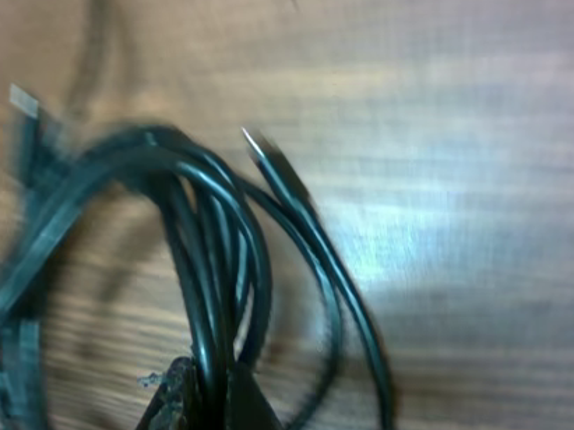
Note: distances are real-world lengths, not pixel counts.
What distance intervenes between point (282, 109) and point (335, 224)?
0.144ft

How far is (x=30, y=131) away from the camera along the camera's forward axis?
0.591 feet

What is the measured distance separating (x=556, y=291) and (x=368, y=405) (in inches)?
2.35

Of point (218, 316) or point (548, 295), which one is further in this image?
point (548, 295)

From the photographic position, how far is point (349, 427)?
0.136 meters

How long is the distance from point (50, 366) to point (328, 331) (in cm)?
10.4

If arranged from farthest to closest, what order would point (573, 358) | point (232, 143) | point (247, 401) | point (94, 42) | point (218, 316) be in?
point (94, 42) → point (232, 143) → point (573, 358) → point (218, 316) → point (247, 401)

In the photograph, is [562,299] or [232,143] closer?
[562,299]

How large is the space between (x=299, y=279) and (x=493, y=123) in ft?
0.242

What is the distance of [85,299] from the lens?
0.528ft

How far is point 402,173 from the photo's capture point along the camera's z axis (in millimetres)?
145

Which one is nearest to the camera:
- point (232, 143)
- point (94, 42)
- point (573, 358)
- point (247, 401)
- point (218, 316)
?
point (247, 401)

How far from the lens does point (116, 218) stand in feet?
0.538

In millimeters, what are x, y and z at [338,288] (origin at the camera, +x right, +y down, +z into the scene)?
(15, 22, 143)

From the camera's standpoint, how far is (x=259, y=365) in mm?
144

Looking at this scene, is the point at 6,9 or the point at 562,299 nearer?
the point at 562,299

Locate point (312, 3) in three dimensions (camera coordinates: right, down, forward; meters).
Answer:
(0.008, -0.075, 0.162)

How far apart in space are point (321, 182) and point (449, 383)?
2.71 inches

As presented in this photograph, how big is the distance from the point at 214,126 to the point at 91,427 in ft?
0.382

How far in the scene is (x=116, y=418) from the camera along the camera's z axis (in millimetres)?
150

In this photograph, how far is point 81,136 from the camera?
17.4 centimetres

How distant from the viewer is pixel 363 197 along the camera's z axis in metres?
0.146

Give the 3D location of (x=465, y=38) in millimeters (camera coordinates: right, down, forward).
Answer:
(55, -55, 149)
